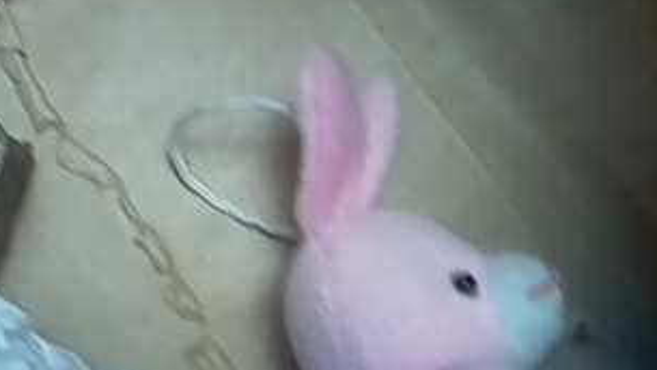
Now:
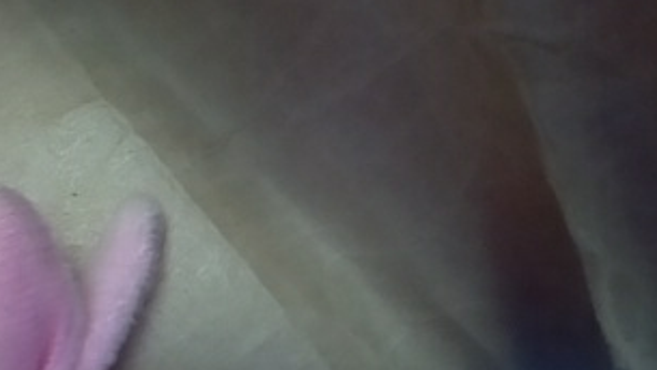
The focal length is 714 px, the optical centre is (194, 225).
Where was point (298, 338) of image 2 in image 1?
[499, 195]
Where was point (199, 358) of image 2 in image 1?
[420, 206]
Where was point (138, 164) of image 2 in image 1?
[374, 48]
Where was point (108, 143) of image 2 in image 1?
[350, 30]
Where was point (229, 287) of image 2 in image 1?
[445, 151]
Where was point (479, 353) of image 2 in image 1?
[644, 212]
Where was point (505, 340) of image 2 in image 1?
out of view
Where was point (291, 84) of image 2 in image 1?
out of view
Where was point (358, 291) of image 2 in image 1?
[547, 160]
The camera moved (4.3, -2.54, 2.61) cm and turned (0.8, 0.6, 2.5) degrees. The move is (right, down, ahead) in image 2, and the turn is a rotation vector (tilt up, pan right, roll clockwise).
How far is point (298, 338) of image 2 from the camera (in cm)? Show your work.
Match in image 1: (499, 195)
Lens distortion: small
Without the rotation = (499, 195) rotated by (-0.8, -0.6, -2.5) degrees = (489, 192)
Shift in x = 489 − 298 = 191 px
Pixels from centre = 489 − 194 = 295 px
Depth = (focal length × move right − pixels from centre × move ahead) / shift = (714 × 4.3 − 295 × 2.61) / 191 = (3070.2 − 769.95) / 191 = 2300.25 / 191 = 12.0 cm
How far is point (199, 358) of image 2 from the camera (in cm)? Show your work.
Match in image 1: (420, 206)
Lens distortion: small
Without the rotation = (420, 206) rotated by (-0.8, -0.6, -2.5) degrees = (411, 206)
Shift in x = 411 − 199 = 212 px
Pixels from centre = 411 − 194 = 217 px
Depth = (focal length × move right − pixels from centre × move ahead) / shift = (714 × 4.3 − 217 × 2.61) / 212 = (3070.2 − 566.37) / 212 = 2503.83 / 212 = 11.8 cm
